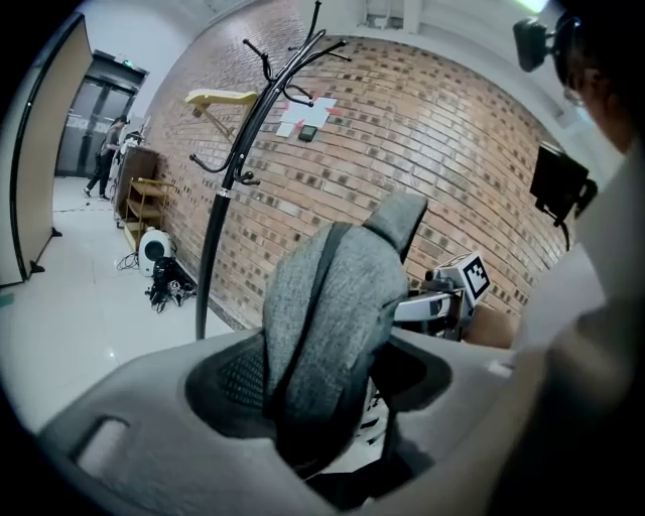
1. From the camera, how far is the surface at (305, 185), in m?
That's 0.743 meters.
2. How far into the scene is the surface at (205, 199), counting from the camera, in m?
That's 0.967 meters.
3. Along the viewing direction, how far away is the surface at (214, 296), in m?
The surface at (214, 296) sits about 1.040 meters away.
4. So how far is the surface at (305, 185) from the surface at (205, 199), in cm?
Looks like 86.3 centimeters.
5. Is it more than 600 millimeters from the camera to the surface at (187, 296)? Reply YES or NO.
YES
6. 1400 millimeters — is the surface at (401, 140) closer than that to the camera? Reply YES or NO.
YES
